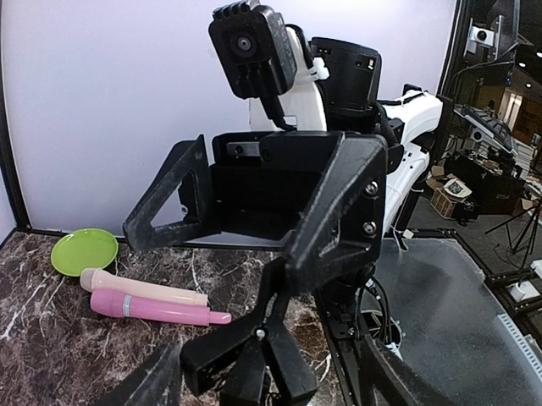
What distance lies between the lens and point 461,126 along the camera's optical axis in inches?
22.75

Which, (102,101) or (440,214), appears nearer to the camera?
(102,101)

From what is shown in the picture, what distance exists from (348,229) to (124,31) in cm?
53.9

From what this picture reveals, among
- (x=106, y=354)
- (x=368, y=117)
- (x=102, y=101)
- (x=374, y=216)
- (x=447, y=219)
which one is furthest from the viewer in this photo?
(x=447, y=219)

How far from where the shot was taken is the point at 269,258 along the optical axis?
61.5 centimetres

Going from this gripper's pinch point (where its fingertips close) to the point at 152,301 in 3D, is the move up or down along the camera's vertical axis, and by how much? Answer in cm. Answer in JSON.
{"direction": "down", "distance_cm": 10.2}

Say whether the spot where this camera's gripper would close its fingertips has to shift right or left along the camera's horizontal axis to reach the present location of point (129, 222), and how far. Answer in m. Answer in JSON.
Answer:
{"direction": "left", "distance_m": 0.069}

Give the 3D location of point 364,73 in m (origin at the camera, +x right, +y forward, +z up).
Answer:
(0.078, 0.200, 0.101)

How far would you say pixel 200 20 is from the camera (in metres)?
0.45

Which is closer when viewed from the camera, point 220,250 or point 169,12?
point 169,12

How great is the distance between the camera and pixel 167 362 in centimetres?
7.8

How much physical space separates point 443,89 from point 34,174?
0.98 meters

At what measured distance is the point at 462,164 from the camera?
293.2cm

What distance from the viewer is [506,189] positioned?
2694 millimetres

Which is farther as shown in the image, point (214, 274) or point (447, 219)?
point (447, 219)

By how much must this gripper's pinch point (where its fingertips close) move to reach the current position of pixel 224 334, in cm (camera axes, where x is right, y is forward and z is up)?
(-1.8, 1.3, 0.3)

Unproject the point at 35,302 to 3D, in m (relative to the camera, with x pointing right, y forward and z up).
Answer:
(-0.418, 0.395, -0.179)

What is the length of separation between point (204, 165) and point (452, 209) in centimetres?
310.5

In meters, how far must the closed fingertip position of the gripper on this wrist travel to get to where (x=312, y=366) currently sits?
0.37

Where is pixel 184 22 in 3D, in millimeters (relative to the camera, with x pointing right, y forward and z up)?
(-145, 443, 331)

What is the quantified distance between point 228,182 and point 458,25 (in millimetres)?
648

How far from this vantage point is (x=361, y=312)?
19.66 inches

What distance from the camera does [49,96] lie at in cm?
46.9

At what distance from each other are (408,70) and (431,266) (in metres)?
0.48

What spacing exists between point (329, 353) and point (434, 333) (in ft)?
0.76

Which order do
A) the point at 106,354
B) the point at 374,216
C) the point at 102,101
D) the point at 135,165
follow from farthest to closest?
1. the point at 135,165
2. the point at 102,101
3. the point at 106,354
4. the point at 374,216

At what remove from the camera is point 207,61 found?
488mm
